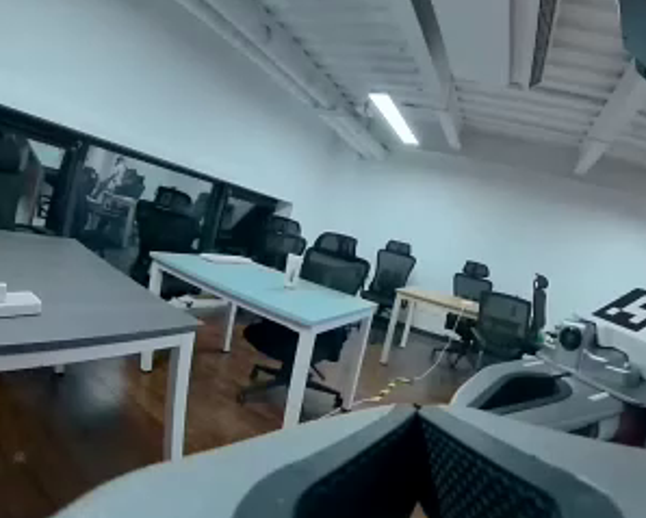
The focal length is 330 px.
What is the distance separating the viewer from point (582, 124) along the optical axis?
7.975 ft

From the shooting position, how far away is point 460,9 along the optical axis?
145.0 cm

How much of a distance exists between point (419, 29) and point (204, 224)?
106.31 inches

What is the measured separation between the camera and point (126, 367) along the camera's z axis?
1948mm

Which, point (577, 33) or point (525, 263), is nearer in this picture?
point (577, 33)

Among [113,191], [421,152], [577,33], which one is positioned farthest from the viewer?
[421,152]

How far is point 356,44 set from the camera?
103.80 inches

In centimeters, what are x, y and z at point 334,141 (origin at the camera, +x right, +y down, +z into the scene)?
(12.7, -163.8, 447.2)

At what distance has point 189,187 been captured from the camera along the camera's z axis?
3107mm

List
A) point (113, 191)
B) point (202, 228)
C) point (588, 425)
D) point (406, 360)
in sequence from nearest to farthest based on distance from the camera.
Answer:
point (588, 425)
point (113, 191)
point (406, 360)
point (202, 228)

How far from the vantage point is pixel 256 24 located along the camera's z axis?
209.5 cm

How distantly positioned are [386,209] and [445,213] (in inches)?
30.24

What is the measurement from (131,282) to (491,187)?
144.75 inches

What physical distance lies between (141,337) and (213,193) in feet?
9.017

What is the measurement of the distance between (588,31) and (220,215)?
11.800 ft

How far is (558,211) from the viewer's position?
3096mm

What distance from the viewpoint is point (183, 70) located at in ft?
8.019

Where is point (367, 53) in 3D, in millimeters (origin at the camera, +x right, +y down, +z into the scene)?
(334, -1915, 2726)

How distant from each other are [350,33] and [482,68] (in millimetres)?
1231

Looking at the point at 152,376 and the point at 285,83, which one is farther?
the point at 285,83

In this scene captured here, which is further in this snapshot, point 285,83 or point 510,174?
point 510,174

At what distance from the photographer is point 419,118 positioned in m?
3.758

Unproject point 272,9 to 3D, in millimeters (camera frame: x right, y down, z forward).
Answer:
(-540, -2120, 2471)
